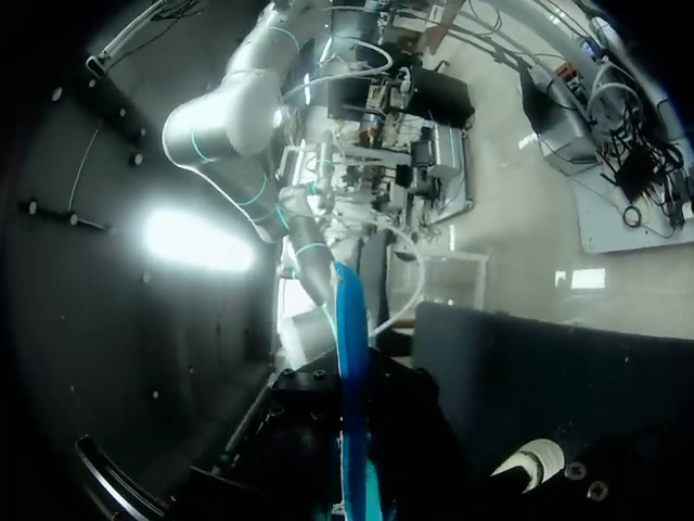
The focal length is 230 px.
Work out how far the surface at (200, 309) is from the camera's viewpoint. Answer in m. A rough figure will do. Leave out the unit.
Answer: 3.0
In terms of depth, which comes first from the camera: the surface at (414, 161) or the surface at (442, 397)?
Answer: surface at (442, 397)
Straight-line distance, the surface at (200, 309) to the surface at (222, 226), in m? A rough figure will do. Leave out the unit.
Answer: 1.4
